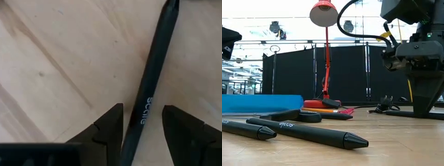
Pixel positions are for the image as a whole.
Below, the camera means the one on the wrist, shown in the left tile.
<question>Compute the depth of the black pen @ (155, 70) in camera coordinates. Answer in inches. Roughly is fine. Just the number.</question>
<answer>4</answer>
<question>I'd like the distance from the camera to the spot at pixel (98, 15). Answer in inches. Roughly is fine. Just the number.</question>
<answer>4</answer>
<question>quick check: the spot at pixel (9, 122) or the spot at pixel (70, 31) closer to cam?</question>
<answer>spot at pixel (70, 31)</answer>
<question>Would you say the spot at pixel (116, 102) or the spot at pixel (219, 54) is farther from the camera?</question>
<answer>spot at pixel (116, 102)</answer>
